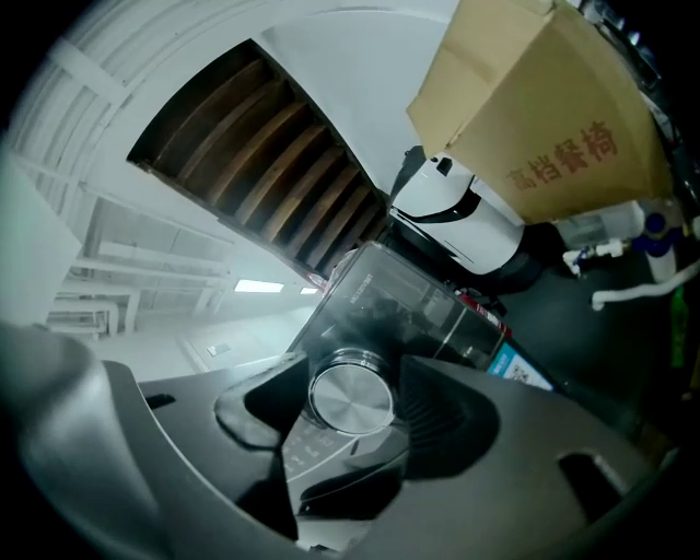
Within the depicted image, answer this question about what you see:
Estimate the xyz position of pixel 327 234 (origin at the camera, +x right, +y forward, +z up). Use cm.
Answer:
(-25.7, 176.7, 46.4)

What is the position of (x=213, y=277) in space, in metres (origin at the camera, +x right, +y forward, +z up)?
(-1.548, 1.549, -0.005)

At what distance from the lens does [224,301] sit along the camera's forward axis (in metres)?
2.260

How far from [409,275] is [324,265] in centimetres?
187.9

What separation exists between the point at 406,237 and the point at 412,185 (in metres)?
0.489

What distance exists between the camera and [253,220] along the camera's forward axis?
1.217m

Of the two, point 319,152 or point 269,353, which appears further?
point 269,353

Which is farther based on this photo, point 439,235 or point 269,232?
point 269,232

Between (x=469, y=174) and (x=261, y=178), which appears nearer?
(x=469, y=174)

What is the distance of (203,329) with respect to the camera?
5.026ft

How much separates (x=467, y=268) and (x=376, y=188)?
135.7 centimetres

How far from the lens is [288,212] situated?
4.426 feet

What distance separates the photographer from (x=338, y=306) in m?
0.126

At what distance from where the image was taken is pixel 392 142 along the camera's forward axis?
1.163 meters

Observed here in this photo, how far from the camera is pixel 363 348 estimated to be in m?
0.119

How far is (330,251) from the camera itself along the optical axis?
1.962 metres

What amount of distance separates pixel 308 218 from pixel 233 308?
197.0 centimetres
